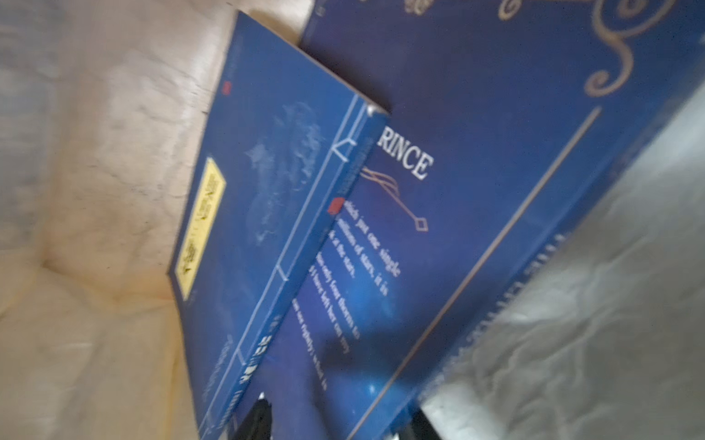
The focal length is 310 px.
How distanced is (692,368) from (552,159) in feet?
0.177

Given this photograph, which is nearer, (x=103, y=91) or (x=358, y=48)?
(x=358, y=48)

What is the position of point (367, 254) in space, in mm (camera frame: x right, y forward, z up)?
(4, 97, -10)

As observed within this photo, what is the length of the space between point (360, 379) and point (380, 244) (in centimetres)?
3.9

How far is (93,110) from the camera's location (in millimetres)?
162

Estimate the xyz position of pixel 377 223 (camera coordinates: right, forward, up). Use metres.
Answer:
(0.007, 0.096, -0.001)

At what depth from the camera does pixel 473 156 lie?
7.6 centimetres

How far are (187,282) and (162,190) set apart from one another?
0.059 m

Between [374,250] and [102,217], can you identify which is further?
[102,217]

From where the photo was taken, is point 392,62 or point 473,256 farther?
point 392,62

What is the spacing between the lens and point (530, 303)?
94mm

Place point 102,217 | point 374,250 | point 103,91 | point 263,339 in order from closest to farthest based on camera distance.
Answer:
1. point 374,250
2. point 263,339
3. point 103,91
4. point 102,217

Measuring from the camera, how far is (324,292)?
110mm

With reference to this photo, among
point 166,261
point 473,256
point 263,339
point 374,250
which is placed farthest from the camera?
point 166,261

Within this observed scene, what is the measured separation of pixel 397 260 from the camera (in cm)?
8.8

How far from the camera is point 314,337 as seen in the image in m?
0.111

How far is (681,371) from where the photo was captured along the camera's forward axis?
0.071m

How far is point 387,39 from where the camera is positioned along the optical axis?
0.341 feet

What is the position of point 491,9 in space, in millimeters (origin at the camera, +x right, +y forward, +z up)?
(33, 78, 46)

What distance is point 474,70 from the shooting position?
7.9 centimetres

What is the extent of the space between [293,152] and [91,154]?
14.1 centimetres

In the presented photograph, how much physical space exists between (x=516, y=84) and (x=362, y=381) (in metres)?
0.083

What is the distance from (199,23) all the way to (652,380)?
219 millimetres
